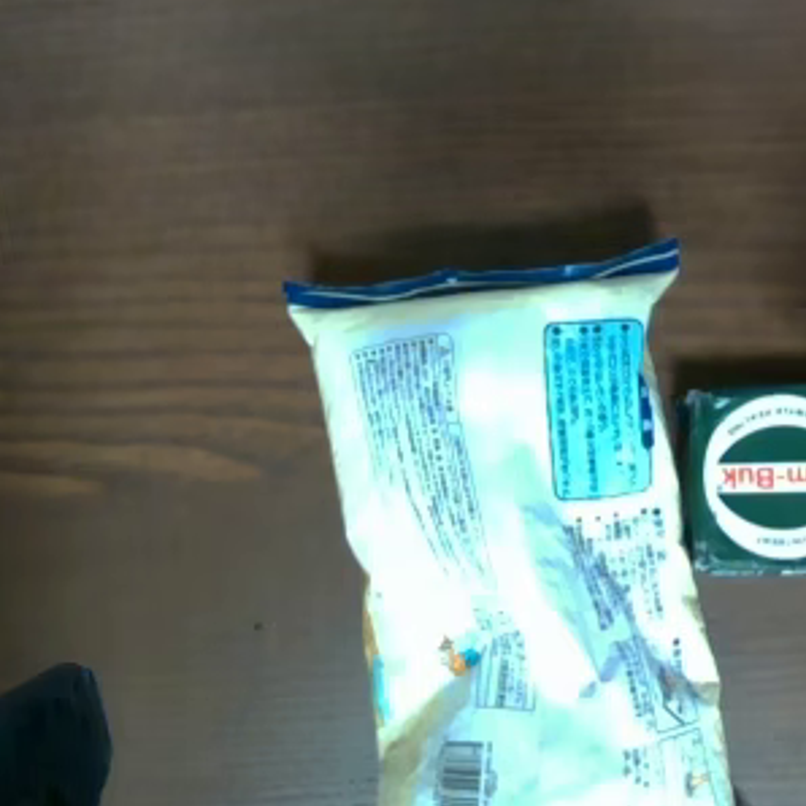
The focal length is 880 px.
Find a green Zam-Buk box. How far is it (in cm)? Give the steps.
Position in the image: (780, 463)
Endpoints: (775, 387), (784, 571)
Apparent span = sqrt((784 - 775)^2 + (571 - 387)^2) = 184 px
Real span ≈ 6.2 cm
Distance from the camera = focal length * real span / apparent span = 880 * 6.2 / 184 = 29.7 cm
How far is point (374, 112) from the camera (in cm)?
33.7
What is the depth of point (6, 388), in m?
0.326
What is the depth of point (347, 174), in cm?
33.4
